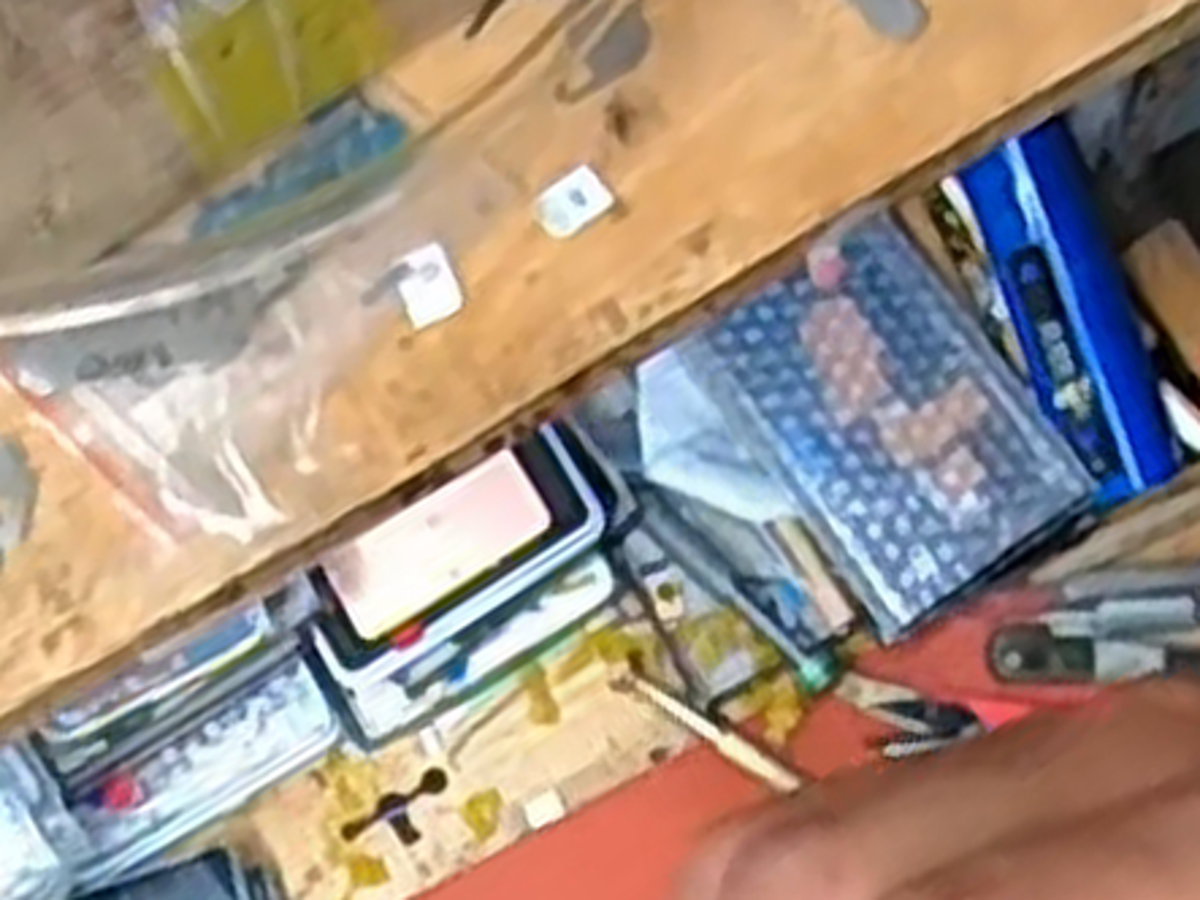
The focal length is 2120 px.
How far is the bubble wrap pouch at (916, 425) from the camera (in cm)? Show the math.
Edges: (787, 274), (998, 572)
Real span ≈ 12.4 cm
Apparent span = sqrt((998 - 787)^2 + (572 - 274)^2) = 365 px
Distance from the camera = focal length * real span / apparent span = 2120 * 12.4 / 365 = 72.0 cm
